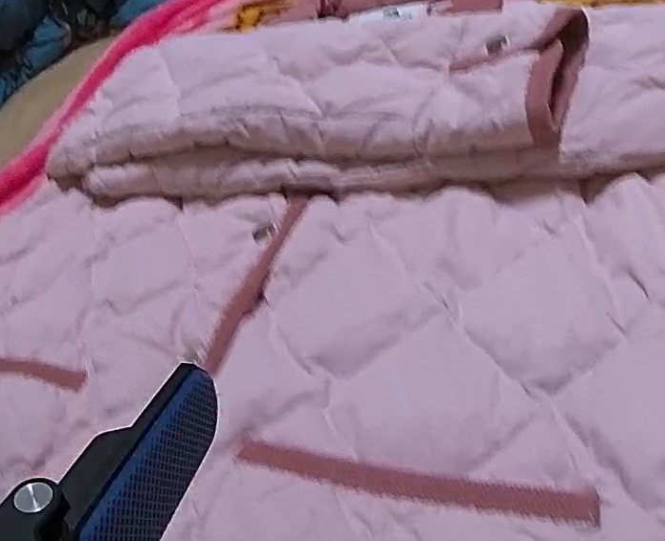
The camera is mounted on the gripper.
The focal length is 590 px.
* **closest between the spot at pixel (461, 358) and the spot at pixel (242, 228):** the spot at pixel (461, 358)
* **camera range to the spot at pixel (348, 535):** 193 millimetres
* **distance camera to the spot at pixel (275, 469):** 224 millimetres
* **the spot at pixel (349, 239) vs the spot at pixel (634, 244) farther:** the spot at pixel (349, 239)
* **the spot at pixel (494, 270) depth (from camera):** 274 millimetres
